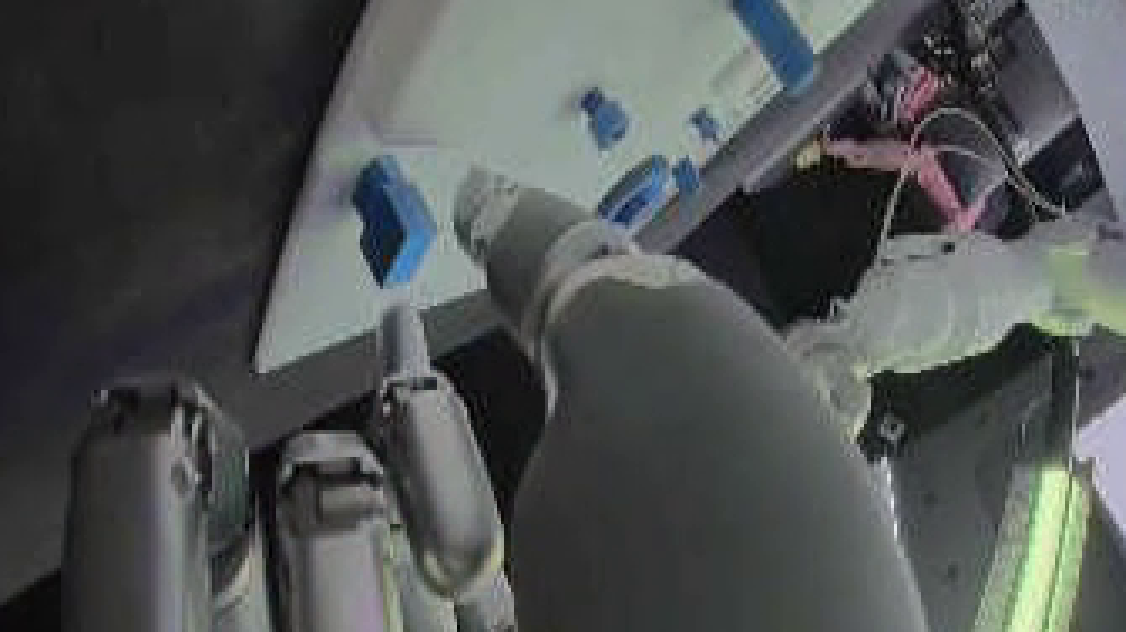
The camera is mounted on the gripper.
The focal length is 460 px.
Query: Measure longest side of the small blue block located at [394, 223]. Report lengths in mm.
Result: 29
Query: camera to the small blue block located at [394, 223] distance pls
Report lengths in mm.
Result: 116
